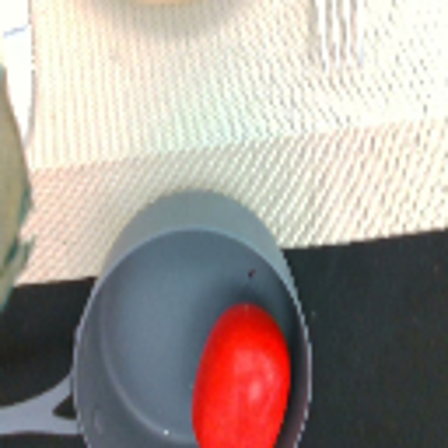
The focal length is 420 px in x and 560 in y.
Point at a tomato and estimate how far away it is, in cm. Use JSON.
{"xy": [243, 376], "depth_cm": 20.8}
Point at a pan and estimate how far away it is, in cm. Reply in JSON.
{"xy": [148, 316], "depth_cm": 23.1}
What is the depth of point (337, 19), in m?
0.195
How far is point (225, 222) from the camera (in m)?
0.190
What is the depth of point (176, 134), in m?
0.211
